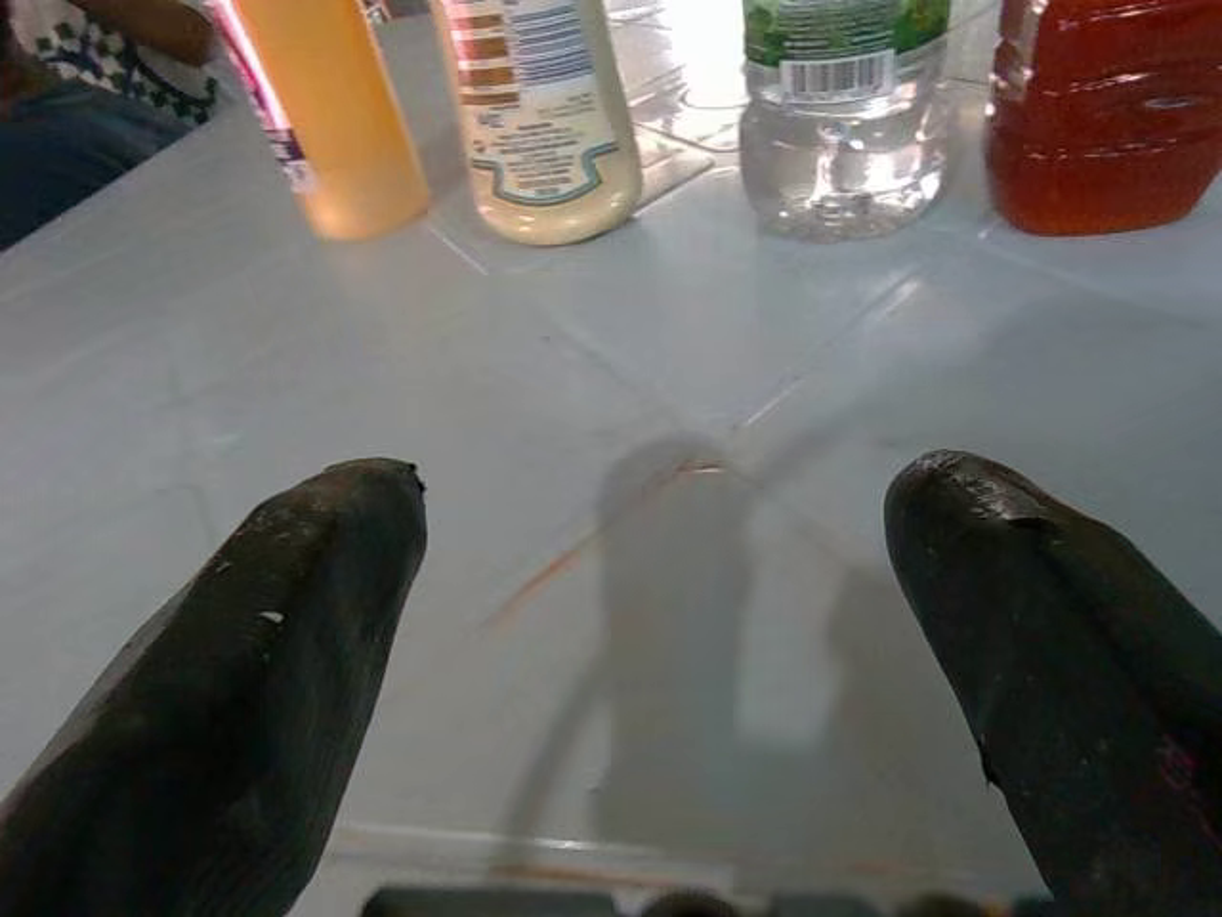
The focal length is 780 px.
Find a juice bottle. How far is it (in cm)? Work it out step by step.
Pixel: (308, 58)
Edges: (266, 130), (387, 77)
Apparent span = √((387 − 266)² + (130 − 77)²) = 132 px
True span ≈ 4.9 cm
Distance = focal length × true span ÷ apparent span = 780 × 4.9 ÷ 132 = 29.0 cm
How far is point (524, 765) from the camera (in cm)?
13.3
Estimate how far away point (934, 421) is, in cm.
17.6
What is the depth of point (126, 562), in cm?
19.4
